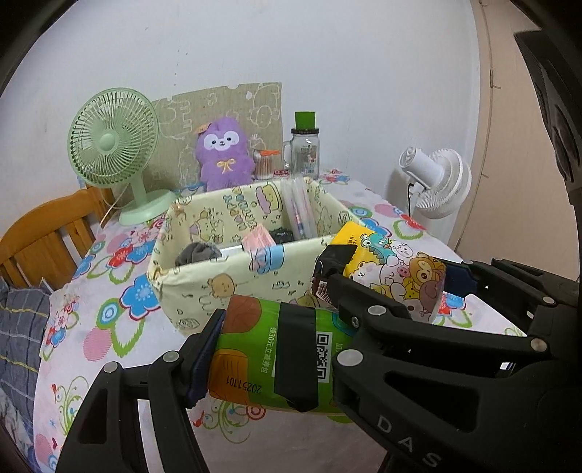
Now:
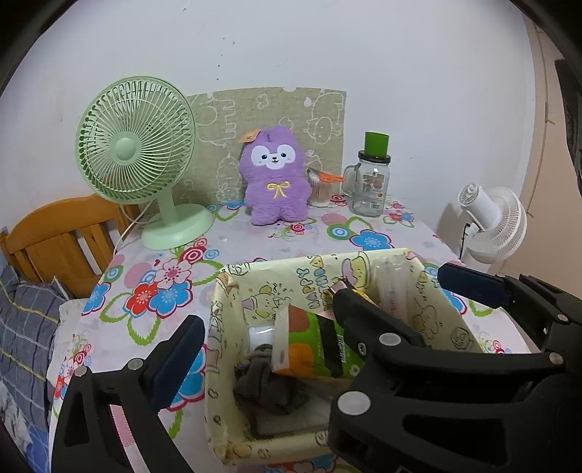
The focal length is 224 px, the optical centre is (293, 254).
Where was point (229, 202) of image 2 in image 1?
[190, 186]
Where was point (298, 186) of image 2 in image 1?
[242, 161]
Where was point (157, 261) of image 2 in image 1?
[132, 231]
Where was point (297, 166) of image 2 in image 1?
[240, 146]
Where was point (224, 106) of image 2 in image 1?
[181, 106]
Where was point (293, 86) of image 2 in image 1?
[236, 84]
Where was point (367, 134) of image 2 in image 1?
[297, 113]
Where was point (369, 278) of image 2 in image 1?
[280, 201]
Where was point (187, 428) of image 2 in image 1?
[148, 330]
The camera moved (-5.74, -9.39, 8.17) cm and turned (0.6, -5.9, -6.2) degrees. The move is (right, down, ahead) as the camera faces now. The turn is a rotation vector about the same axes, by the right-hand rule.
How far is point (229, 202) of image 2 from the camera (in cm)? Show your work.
Match in image 1: (190, 186)
Lens distortion: too large to triangulate
Depth ≈ 54.7 cm
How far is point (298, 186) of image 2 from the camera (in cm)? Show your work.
Match in image 1: (242, 161)
Lens distortion: too large to triangulate
Depth ≈ 43.4 cm
